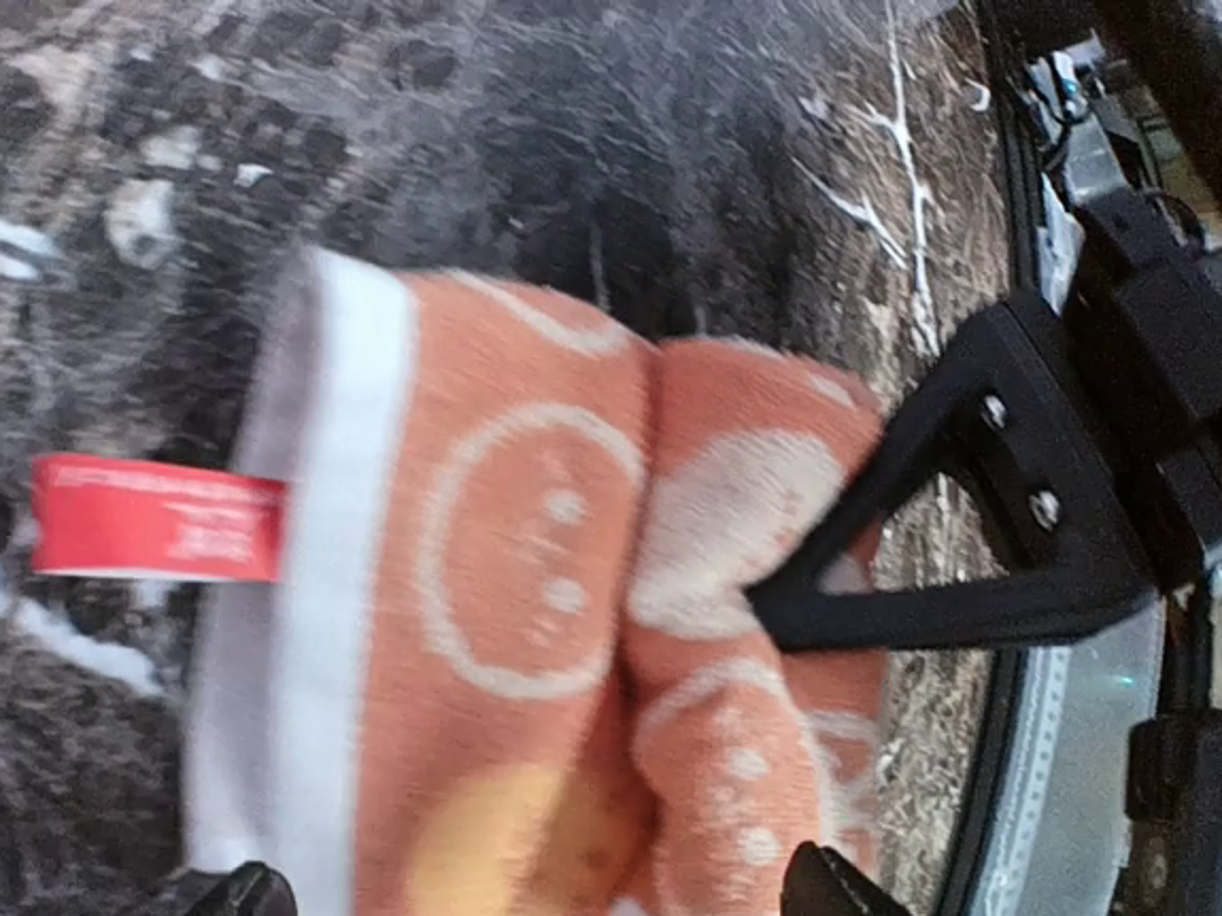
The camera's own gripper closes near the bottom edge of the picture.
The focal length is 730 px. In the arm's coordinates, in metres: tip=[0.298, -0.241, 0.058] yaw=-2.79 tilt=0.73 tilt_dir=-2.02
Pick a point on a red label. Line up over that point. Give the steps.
Red label: pixel (120, 519)
Going straight down, the gripper lands at: (466, 849)
Offset right in the image ≈ -0.052 m
Offset up in the image ≈ 0.053 m
Image right, in the arm's axes = (cos(yaw), sin(yaw)) = (cos(-2.79), sin(-2.79)) = (-0.939, -0.344)
Image up, in the arm's axes = (-sin(yaw), cos(yaw)) = (0.344, -0.939)
Move = offset right × image right + offset up × image up = -0.052 × (-0.939, -0.344) + 0.053 × (0.344, -0.939) = (0.067, -0.032) m
Goal = tip + move = (0.298, -0.241) + (0.067, -0.032) = (0.365, -0.273) m
Length of the move = √(0.067² + (-0.032)²) = 0.074 m
Already lined up (within 0.02 m)? 0.074 ≥ 0.02, so no
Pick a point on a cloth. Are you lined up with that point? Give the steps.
Cloth: pixel (530, 764)
Going straight down, the gripper lands at: (466, 849)
Offset right in the image ≈ 0.011 m
Offset up in the image ≈ 0.014 m
Image right, in the arm's axes = (cos(yaw), sin(yaw)) = (cos(-2.79), sin(-2.79)) = (-0.939, -0.344)
Image up, in the arm's axes = (-sin(yaw), cos(yaw)) = (0.344, -0.939)
Move = offset right × image right + offset up × image up = 0.011 × (-0.939, -0.344) + 0.014 × (0.344, -0.939) = (-0.006, -0.017) m
Goal = tip + move = (0.298, -0.241) + (-0.006, -0.017) = (0.292, -0.258) m
Length of the move = √((-0.006)² + (-0.017)²) = 0.018 m
Lined up (within 0.02 m)? 0.018 < 0.02, so yes
